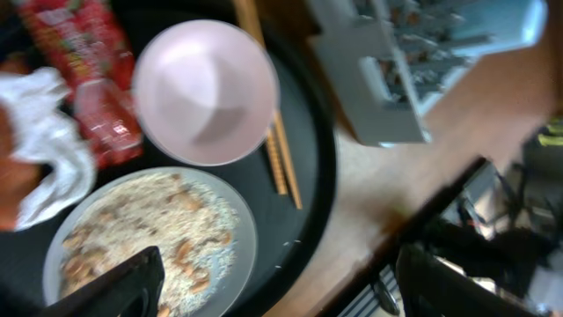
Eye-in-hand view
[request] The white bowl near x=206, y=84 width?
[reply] I'd put it at 12.2 centimeters.
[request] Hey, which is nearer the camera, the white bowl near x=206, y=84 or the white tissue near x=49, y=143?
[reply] The nearer one is the white tissue.
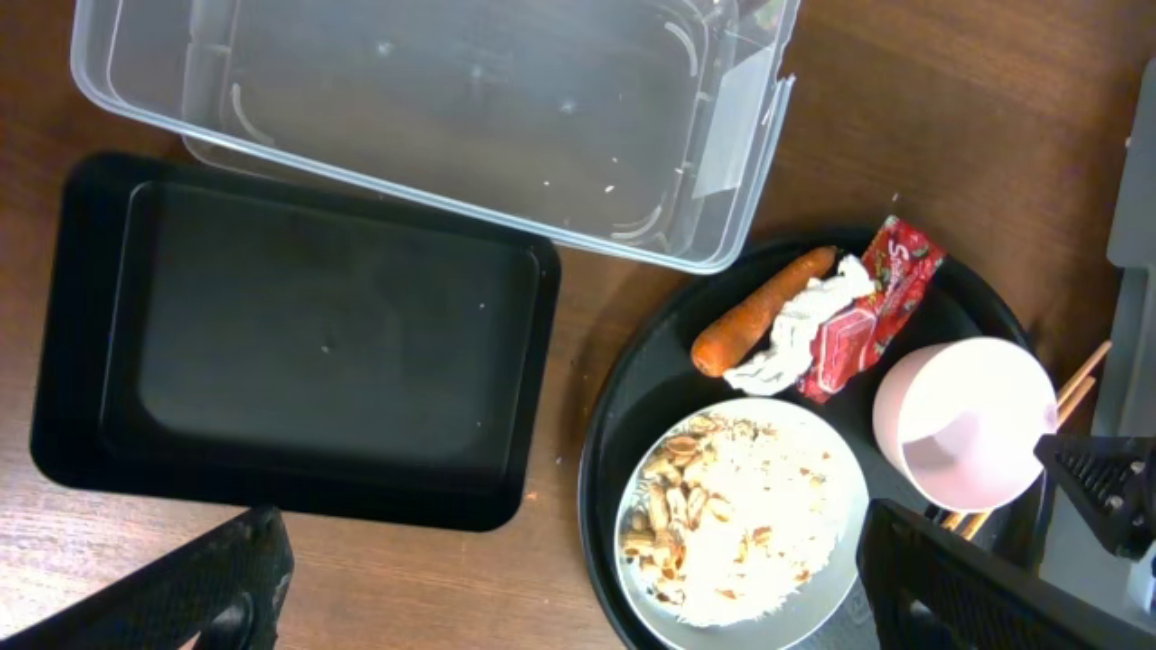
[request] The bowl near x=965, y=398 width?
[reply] I'd put it at 11.6 centimeters.
